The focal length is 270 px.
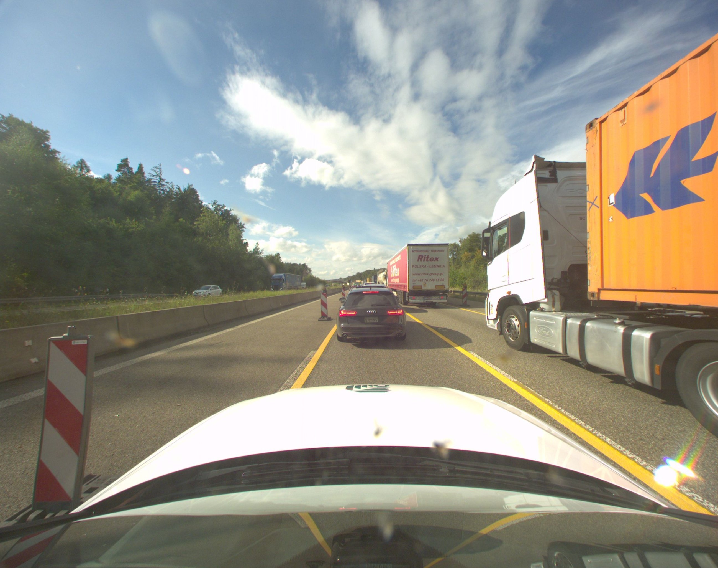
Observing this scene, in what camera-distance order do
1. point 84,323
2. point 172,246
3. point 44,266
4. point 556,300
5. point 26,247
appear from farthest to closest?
1. point 172,246
2. point 44,266
3. point 26,247
4. point 84,323
5. point 556,300

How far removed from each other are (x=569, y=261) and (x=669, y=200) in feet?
8.16

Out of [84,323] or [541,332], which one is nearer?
[541,332]

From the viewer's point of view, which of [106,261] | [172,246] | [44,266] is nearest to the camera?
[44,266]

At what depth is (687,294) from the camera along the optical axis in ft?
9.23

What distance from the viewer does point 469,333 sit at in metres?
8.12

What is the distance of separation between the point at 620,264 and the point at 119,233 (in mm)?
44705

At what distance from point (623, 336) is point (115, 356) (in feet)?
32.0

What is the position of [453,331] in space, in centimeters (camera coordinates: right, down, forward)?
(286, 153, 855)

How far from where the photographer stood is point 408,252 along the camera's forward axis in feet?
52.6

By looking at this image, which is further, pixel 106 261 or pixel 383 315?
pixel 106 261

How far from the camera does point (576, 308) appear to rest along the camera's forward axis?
5.55m

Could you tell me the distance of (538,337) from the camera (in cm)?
508

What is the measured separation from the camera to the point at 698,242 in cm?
270

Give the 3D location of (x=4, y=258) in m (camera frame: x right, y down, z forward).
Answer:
(-29.50, -1.90, 22.07)

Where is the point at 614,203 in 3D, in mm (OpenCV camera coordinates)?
(3344, -1031, 3584)

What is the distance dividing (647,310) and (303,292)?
83.3ft

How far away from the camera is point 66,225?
2253 cm

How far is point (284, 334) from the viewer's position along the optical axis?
330 inches

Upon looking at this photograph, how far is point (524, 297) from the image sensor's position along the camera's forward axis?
559 cm

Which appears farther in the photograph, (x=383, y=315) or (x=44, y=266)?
(x=44, y=266)

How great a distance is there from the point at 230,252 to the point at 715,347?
59.9 m

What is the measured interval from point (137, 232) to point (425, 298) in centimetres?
3911
